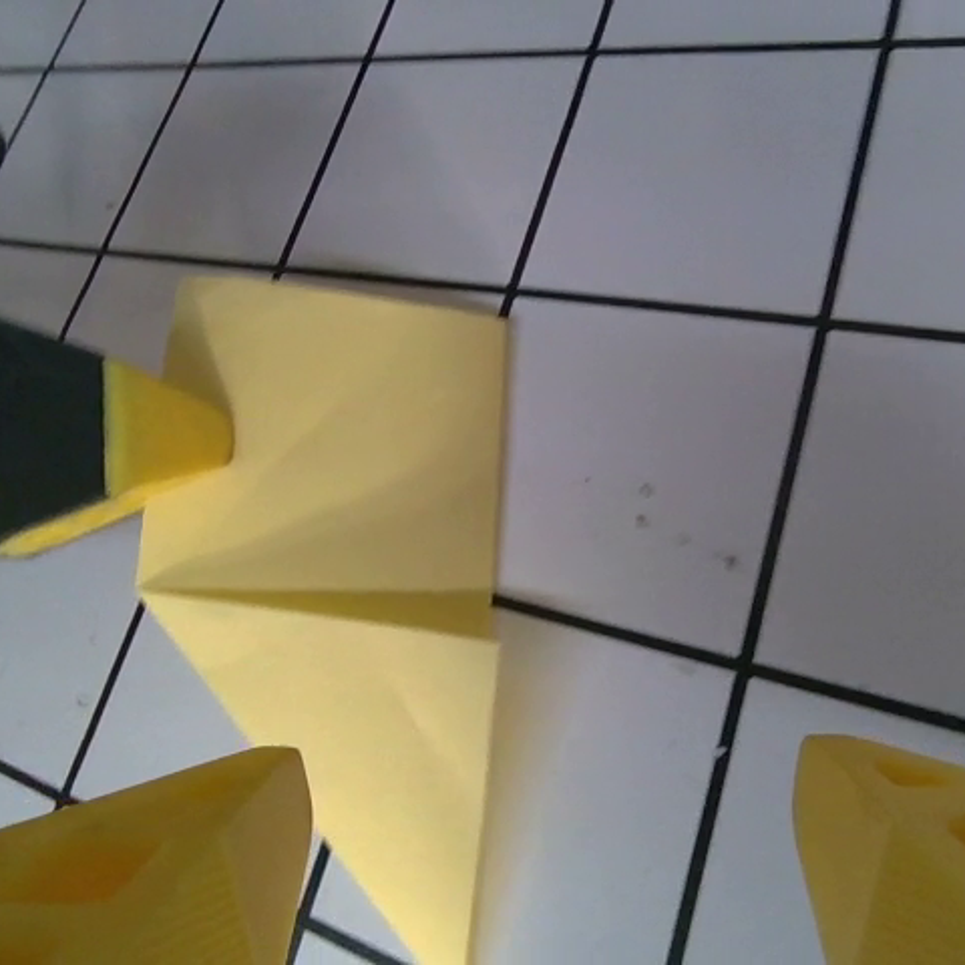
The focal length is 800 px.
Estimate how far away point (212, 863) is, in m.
0.07
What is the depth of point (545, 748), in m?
0.21
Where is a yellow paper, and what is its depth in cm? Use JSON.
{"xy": [316, 573], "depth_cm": 23.4}
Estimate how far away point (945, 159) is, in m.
0.23
